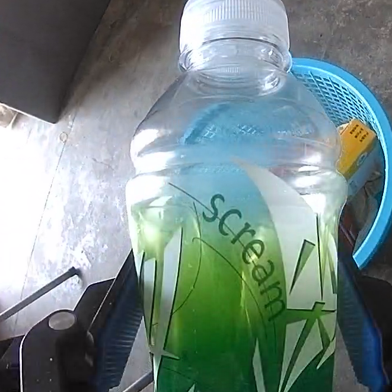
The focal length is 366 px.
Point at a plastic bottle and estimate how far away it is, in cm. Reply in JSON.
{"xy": [239, 242], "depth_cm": 8.0}
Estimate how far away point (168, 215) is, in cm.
8.3
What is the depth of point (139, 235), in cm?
8.7
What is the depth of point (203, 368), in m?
0.074
